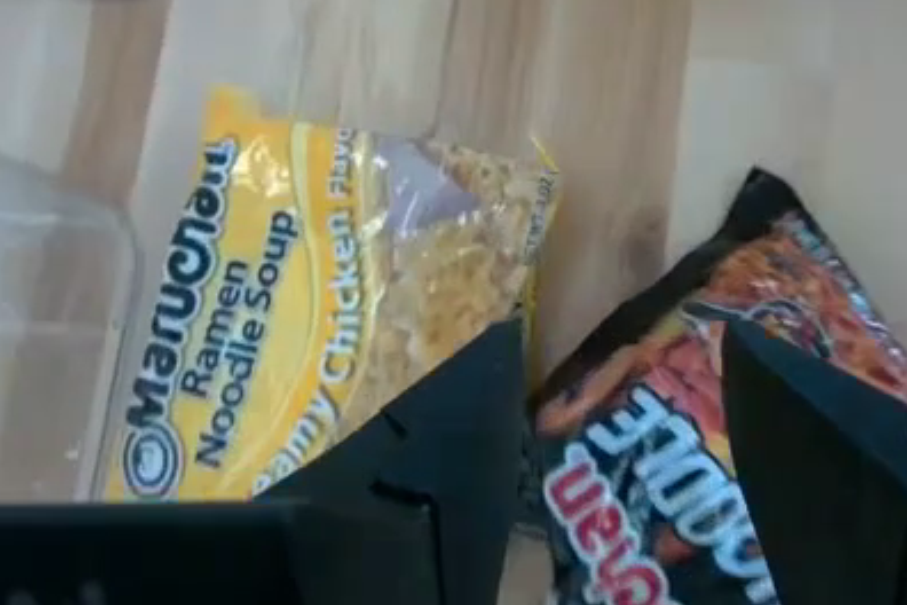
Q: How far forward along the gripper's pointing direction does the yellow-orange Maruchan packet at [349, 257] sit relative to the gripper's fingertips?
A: 88 millimeters.
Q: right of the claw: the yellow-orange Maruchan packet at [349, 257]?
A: No.
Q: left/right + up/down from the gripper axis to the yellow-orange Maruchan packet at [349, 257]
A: 65 millimeters to the left; 20 millimeters down.
